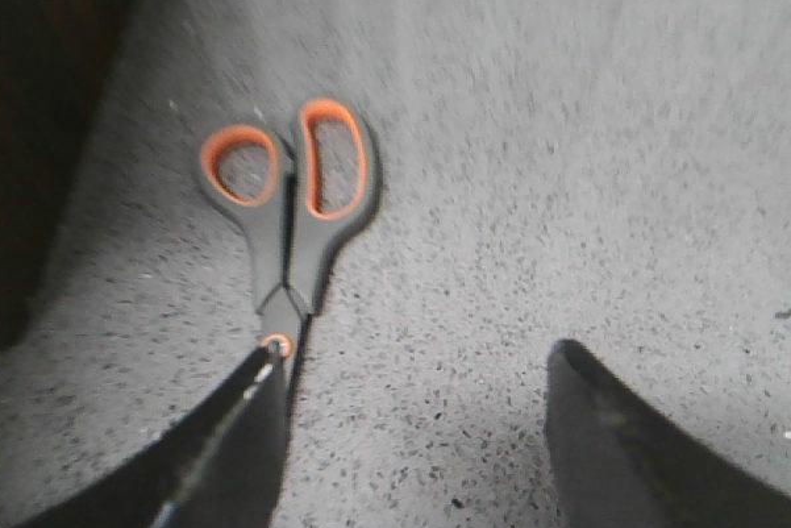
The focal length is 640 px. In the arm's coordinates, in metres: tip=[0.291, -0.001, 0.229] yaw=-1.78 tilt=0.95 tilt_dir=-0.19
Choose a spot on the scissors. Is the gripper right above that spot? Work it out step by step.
Scissors: at (296, 238)
Where the gripper would land: (436, 506)
Offset right in the picture ≈ -0.050 m
Offset up in the picture ≈ 0.096 m
Picture right, in the arm's axes = (cos(yaw), sin(yaw)) = (cos(-1.78), sin(-1.78)) = (-0.208, -0.978)
Picture up, in the arm's axes = (-sin(yaw), cos(yaw)) = (0.978, -0.208)
Move = offset right · picture right + offset up · picture up = -0.050 · (-0.208, -0.978) + 0.096 · (0.978, -0.208) = (0.104, 0.029) m
New position = tip + move = (0.291, -0.001) + (0.104, 0.029) = (0.395, 0.028) m
Length of the move = √(0.104² + 0.029²) = 0.108 m
Lined up (within 0.02 m)? 0.108 ≥ 0.02, so no
